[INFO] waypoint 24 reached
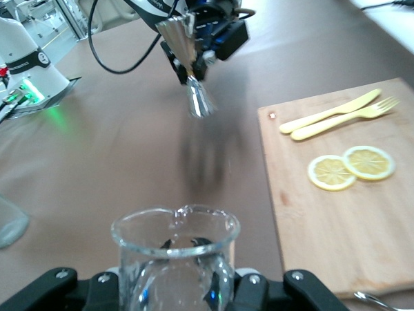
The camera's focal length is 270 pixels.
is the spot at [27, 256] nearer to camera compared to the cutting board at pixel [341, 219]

No

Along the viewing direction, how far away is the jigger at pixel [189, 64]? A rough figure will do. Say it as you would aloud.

Thirty-six centimetres

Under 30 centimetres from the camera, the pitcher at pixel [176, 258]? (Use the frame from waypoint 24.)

Yes

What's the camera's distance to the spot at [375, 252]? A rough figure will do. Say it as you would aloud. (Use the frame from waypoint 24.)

Twenty-seven centimetres

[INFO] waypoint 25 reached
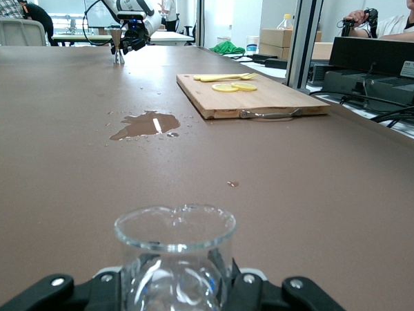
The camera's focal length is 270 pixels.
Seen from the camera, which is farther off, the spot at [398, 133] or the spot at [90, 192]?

The spot at [398, 133]

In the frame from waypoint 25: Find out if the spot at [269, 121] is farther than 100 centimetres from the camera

No

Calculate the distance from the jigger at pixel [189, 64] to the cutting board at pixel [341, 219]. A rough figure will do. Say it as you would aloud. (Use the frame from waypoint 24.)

Twenty-seven centimetres

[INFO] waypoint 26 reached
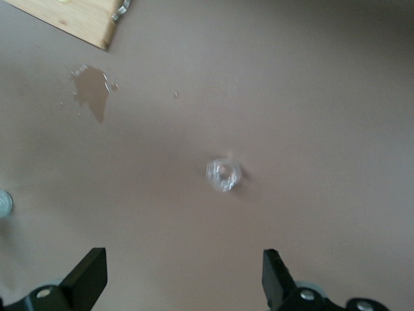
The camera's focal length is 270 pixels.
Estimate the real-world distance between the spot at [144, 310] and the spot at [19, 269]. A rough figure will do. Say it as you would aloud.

Thirty-eight centimetres

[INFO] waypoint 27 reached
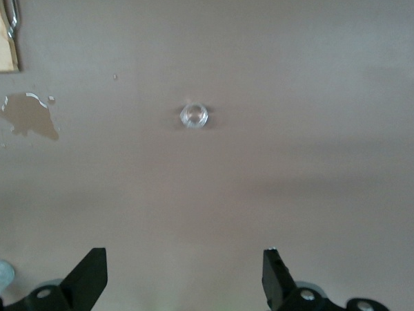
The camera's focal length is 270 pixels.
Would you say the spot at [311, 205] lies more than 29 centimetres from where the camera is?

Yes

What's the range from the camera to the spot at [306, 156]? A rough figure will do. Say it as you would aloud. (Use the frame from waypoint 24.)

Thirty-eight centimetres

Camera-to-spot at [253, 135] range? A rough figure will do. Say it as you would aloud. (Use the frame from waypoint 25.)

Thirty-nine centimetres

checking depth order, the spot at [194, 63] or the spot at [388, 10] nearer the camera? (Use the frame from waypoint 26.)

The spot at [388, 10]

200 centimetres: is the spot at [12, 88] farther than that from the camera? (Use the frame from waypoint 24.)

No

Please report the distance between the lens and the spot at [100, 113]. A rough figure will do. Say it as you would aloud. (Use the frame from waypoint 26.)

Fifty-eight centimetres

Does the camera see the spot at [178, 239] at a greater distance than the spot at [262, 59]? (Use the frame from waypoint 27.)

Yes

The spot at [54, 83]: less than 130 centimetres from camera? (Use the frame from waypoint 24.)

Yes

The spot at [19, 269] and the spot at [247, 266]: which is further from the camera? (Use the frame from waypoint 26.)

The spot at [19, 269]

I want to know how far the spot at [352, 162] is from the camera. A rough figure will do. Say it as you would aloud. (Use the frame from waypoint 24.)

Thirty-five centimetres

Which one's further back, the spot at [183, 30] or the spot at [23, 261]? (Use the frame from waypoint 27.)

The spot at [23, 261]

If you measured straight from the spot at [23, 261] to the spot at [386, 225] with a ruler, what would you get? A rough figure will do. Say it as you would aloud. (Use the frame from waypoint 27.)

Eighty-eight centimetres

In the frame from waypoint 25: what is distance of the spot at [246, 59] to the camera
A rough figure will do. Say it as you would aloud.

One hundred twenty-two centimetres

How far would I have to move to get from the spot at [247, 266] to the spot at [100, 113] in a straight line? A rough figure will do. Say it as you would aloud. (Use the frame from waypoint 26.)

Forty-three centimetres

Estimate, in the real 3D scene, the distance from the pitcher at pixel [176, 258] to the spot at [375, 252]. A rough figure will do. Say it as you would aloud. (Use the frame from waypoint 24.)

Twenty-five centimetres

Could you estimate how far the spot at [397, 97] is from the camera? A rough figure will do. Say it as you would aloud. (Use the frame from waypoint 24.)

Forty-one centimetres

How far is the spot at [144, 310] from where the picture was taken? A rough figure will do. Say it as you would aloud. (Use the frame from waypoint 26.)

Fifty-six centimetres

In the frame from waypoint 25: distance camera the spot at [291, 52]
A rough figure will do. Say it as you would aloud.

Sixty-four centimetres

